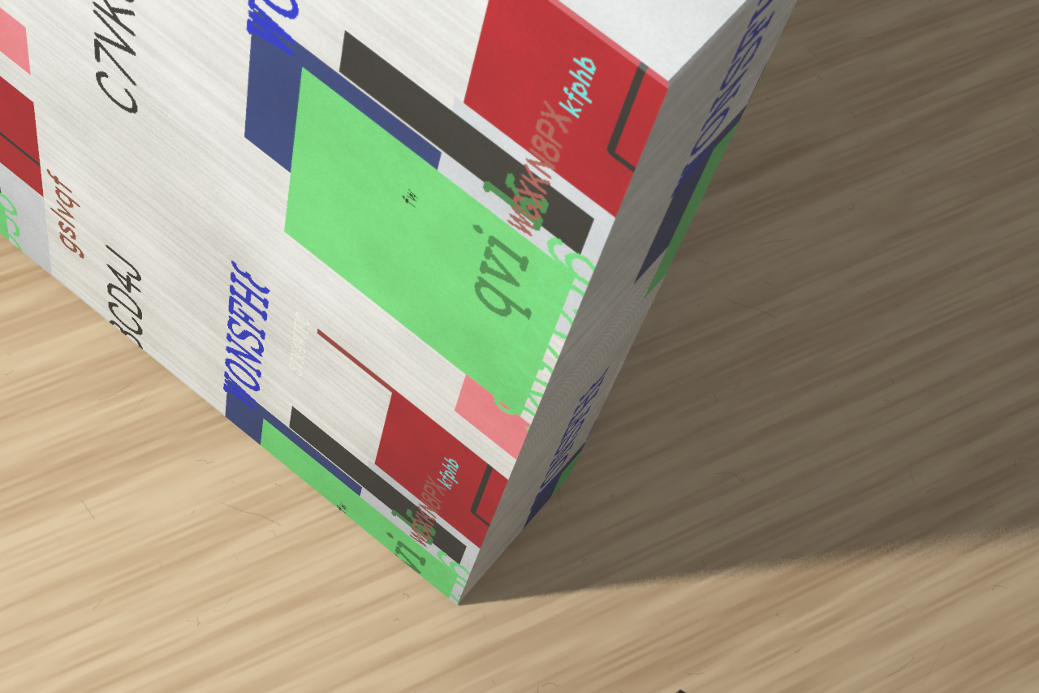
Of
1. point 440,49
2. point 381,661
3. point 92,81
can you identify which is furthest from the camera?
point 381,661

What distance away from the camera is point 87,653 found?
0.548 m

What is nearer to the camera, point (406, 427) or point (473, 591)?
point (406, 427)

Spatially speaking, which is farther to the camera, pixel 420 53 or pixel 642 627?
pixel 642 627

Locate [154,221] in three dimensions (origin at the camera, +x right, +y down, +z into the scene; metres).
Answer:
(-0.100, -0.034, 0.519)

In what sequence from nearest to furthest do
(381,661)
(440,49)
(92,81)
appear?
1. (440,49)
2. (92,81)
3. (381,661)

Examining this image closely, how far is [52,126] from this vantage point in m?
0.518

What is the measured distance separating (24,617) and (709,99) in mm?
283

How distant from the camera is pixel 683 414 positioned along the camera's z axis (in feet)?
2.023

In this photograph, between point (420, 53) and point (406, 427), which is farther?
point (406, 427)

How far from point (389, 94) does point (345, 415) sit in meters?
0.152

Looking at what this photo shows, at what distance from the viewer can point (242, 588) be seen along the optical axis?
56.5 cm

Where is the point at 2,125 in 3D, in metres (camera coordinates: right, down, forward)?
(-0.148, -0.063, 0.541)

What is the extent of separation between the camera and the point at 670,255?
1.535 feet

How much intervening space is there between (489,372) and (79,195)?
0.155m

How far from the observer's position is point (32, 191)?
0.561 metres

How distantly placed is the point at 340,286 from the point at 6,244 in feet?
0.585

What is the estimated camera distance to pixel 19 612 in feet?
1.807

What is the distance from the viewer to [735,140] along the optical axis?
2.197 ft

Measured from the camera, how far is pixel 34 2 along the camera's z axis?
0.472m

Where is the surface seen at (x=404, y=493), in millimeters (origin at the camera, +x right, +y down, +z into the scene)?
(-33, 42, 539)

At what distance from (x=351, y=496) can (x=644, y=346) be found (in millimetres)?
118

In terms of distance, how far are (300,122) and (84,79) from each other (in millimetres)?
87
